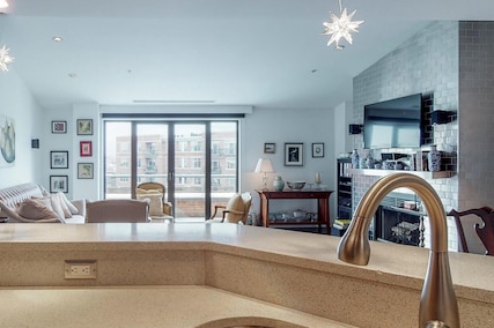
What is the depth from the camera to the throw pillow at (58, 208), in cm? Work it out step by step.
Edge pixels: (52, 194), (62, 222)
Physical span parallel to the image plane ≈ 41.2 cm
Span in the image = √((62 - 52)² + (222 - 194)²) = 30 px
Focal length ≈ 390 px
Distance = focal length · physical span / span in the image = 390 · 41.2 / 30 = 535.6 cm
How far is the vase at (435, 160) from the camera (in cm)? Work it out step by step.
Edge pixels: (434, 145), (434, 172)
Physical span parallel to the image plane ≈ 28.5 cm
Span in the image = 172 - 145 = 27 px
Distance = focal length · physical span / span in the image = 390 · 28.5 / 27 = 411.7 cm
